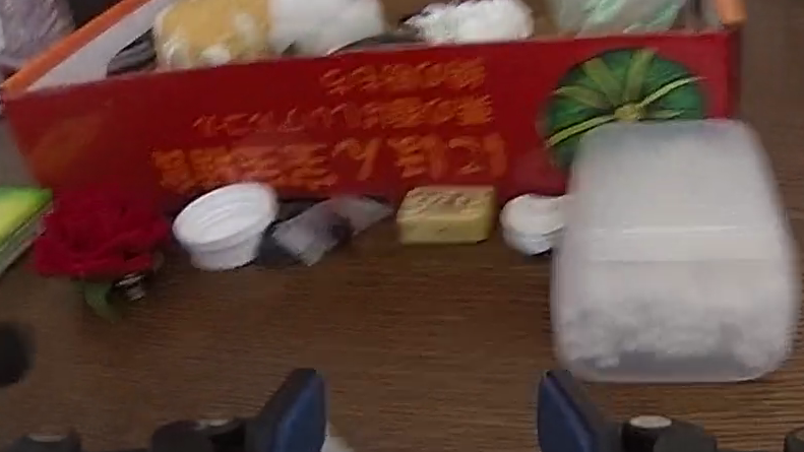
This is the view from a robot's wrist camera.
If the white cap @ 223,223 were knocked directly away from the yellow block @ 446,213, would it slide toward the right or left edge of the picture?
Left
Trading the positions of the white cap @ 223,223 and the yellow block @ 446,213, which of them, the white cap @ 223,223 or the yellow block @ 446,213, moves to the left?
The yellow block
